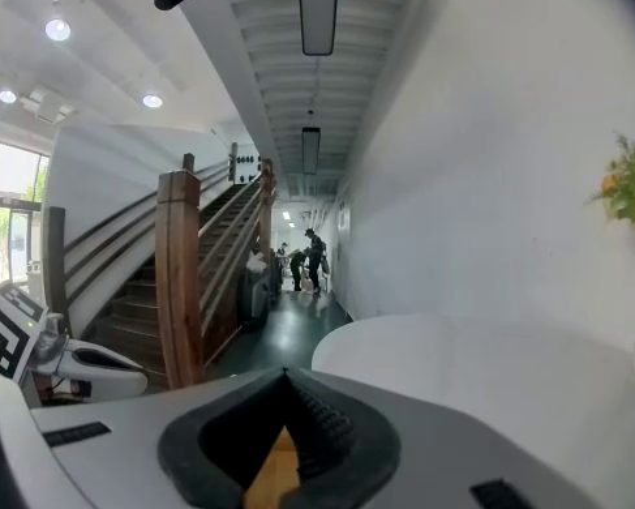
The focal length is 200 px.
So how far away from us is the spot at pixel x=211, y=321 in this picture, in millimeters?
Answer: 1376
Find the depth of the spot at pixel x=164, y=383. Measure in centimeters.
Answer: 96
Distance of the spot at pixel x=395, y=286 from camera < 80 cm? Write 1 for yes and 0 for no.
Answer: 0
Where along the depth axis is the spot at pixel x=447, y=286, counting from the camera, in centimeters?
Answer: 83
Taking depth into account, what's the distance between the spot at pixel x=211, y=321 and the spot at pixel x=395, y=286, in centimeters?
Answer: 144
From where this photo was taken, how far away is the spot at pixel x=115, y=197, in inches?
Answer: 59
